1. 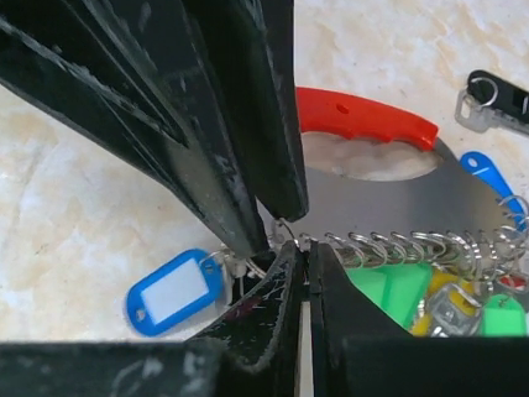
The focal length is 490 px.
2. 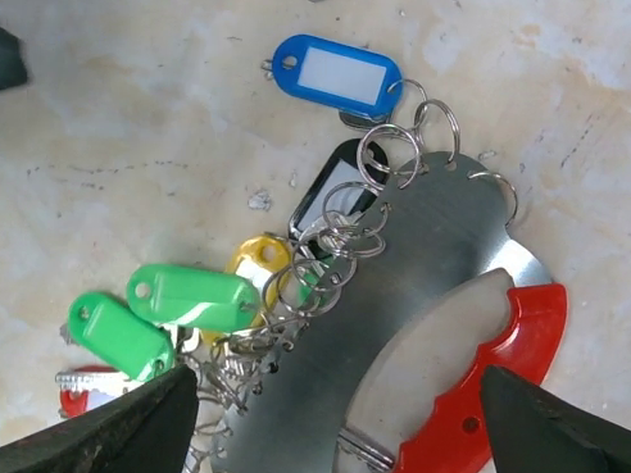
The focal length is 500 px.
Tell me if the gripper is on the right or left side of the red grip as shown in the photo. left
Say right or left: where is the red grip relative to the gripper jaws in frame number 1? right
